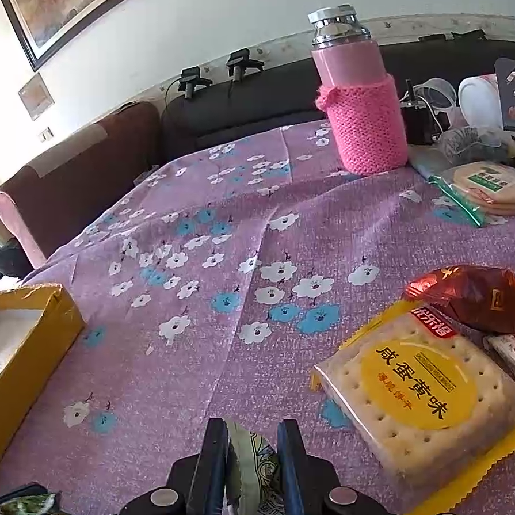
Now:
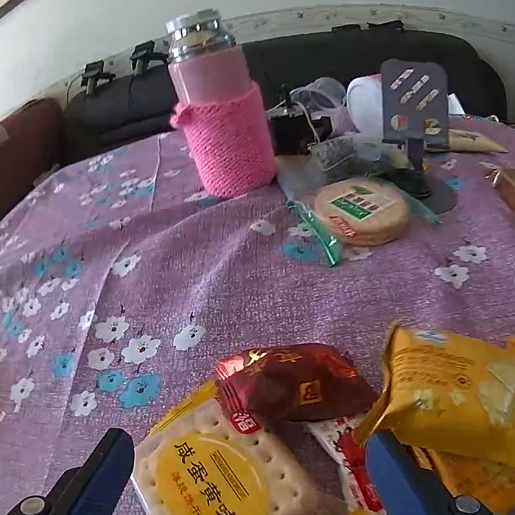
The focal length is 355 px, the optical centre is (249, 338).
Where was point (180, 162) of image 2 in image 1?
[309, 149]
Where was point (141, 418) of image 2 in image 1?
[323, 341]
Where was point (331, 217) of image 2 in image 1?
[471, 188]
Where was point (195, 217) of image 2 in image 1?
[346, 186]
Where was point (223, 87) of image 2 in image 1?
[364, 73]
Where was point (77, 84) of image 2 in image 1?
[174, 89]
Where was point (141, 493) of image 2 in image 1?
[343, 398]
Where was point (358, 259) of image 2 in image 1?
[497, 224]
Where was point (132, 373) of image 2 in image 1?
[308, 305]
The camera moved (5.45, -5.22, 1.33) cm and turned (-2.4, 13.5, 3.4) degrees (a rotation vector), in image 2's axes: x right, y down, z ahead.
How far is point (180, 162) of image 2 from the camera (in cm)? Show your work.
Match in image 1: (309, 149)
Lens distortion: too large to triangulate
Depth ≈ 42.2 cm
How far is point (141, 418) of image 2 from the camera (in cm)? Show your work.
Match in image 1: (323, 341)
Lens distortion: too large to triangulate
Depth ≈ 18.8 cm
